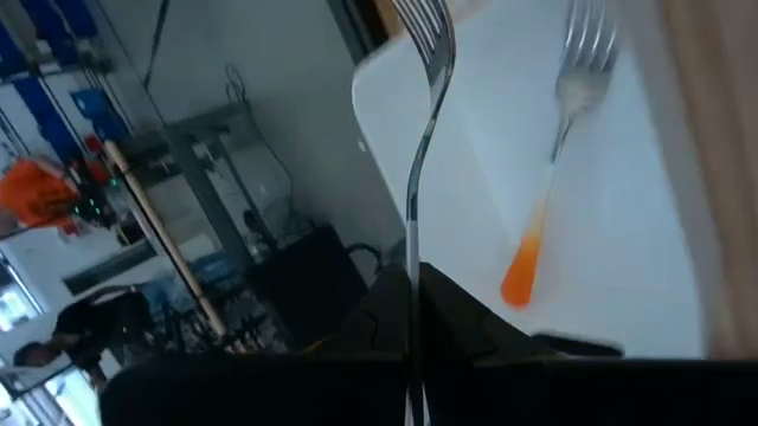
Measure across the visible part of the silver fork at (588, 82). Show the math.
True size: about 2.5 cm
Edges: (558, 78), (607, 86)
Apparent size = sqrt((607 - 558)^2 + (86 - 78)^2) = 50 px
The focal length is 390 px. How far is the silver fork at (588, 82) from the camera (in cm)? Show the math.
Distance from the camera = focal length * true size / apparent size = 390 * 2.5 / 50 = 19.5 cm
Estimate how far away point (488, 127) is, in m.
0.262
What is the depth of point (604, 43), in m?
0.190
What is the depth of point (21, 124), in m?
3.707
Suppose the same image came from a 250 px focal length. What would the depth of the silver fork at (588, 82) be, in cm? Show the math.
Distance from the camera = focal length * true size / apparent size = 250 * 2.5 / 50 = 12.5 cm
